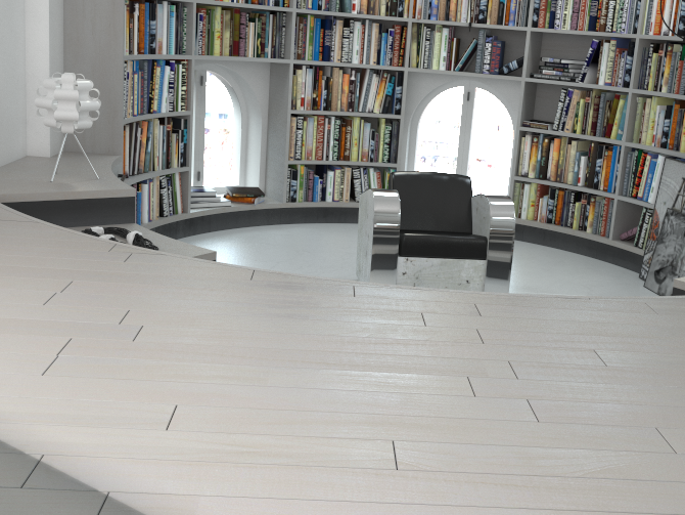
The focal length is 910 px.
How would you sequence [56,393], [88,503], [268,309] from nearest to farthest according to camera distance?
[88,503] < [56,393] < [268,309]

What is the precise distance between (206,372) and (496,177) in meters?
30.7

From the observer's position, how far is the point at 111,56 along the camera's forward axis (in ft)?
17.7

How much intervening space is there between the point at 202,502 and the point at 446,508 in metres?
0.44

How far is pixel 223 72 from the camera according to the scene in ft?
23.4

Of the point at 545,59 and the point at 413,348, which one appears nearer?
the point at 413,348

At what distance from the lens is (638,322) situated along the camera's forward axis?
286 centimetres

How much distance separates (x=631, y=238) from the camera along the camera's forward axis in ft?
21.5

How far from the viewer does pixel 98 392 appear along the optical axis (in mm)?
2070

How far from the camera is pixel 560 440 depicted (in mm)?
1959

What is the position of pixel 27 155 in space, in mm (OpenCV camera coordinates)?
(-1799, -585, 5269)

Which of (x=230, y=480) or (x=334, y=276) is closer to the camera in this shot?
(x=230, y=480)

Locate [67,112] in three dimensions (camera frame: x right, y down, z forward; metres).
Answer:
(-1.33, -0.70, 4.45)

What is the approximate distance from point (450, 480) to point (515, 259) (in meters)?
4.95

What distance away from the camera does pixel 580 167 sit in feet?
22.3

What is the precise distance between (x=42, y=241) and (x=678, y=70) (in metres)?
4.45

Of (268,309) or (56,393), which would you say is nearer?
(56,393)

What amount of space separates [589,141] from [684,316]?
422 cm

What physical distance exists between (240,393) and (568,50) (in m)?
5.66

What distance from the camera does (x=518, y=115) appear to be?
7.02 m

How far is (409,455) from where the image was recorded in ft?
6.08

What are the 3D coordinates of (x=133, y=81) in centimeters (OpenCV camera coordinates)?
(-130, -110, 570)

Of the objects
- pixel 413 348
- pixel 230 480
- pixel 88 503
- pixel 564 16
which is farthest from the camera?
pixel 564 16
